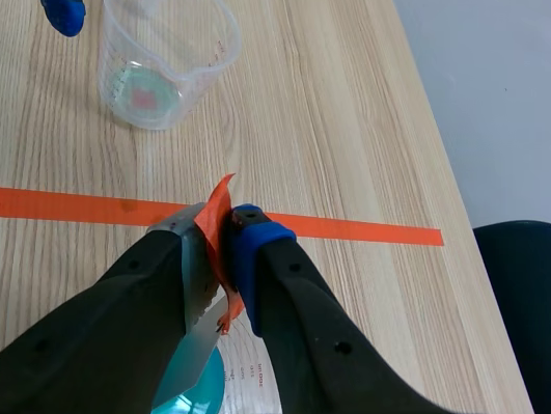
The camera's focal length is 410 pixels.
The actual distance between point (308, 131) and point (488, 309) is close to 28.0 cm.
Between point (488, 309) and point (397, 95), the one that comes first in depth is point (488, 309).
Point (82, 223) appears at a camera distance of 26.8 cm.
